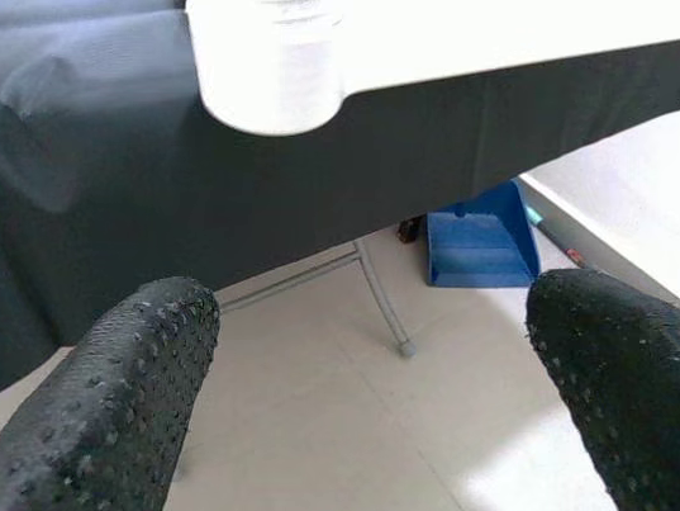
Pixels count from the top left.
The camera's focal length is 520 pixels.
Please report the distance between the lens and the spot at x=267, y=397. Answer in cm. 86.8 centimetres
Which is nearer to us in this shot, the spot at x=190, y=405 or the spot at x=490, y=471? The spot at x=190, y=405
Checking: how far is the spot at x=29, y=254 from my camera right now, in cm? 24.7 centimetres
Give the depth of the spot at x=27, y=311 relative to the camera. Answer in cm. 26.8 centimetres
quick q: the spot at x=101, y=488 farther from cam than the spot at x=58, y=269? Answer yes or no. No
What's the 3D distance the spot at x=27, y=311 to the spot at x=29, y=254, in cm? 3.9 centimetres
distance the spot at x=490, y=471 and the spot at x=267, y=397
Answer in cm. 38.7 centimetres
